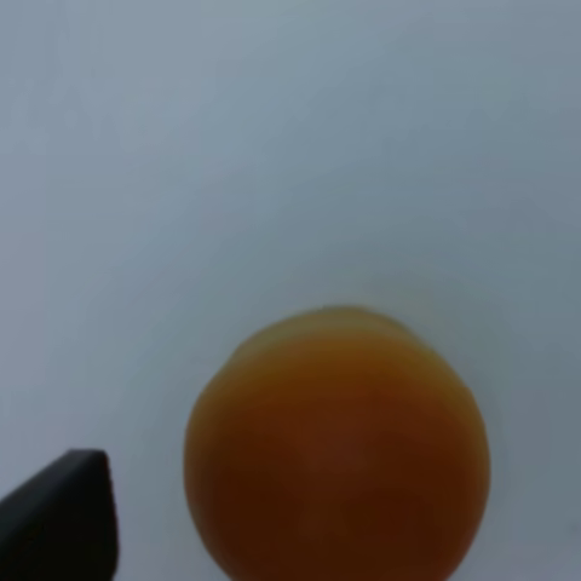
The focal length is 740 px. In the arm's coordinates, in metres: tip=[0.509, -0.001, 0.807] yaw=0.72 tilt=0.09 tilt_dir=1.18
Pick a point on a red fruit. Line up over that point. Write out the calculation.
Red fruit: pixel (338, 442)
Where the gripper would land: (365, 436)
Gap right in the image ≈ -0.005 m
Gap up in the image ≈ -0.001 m
Image right, in the arm's axes = (cos(yaw), sin(yaw)) = (cos(0.72), sin(0.72)) = (0.752, 0.659)
Image up, in the arm's axes = (-sin(yaw), cos(yaw)) = (-0.659, 0.752)
Move = gap right × image right + gap up × image up = -0.005 × (0.752, 0.659) + (-0.001) × (-0.659, 0.752) = (-0.003, -0.004) m
Target = tip + move = (0.509, -0.001) + (-0.003, -0.004) = (0.506, -0.005) m
Distance to move = √((-0.003)² + (-0.004)²) = 0.005 m
Lined up before the move (within 0.02 m)? 0.005 < 0.02, so yes
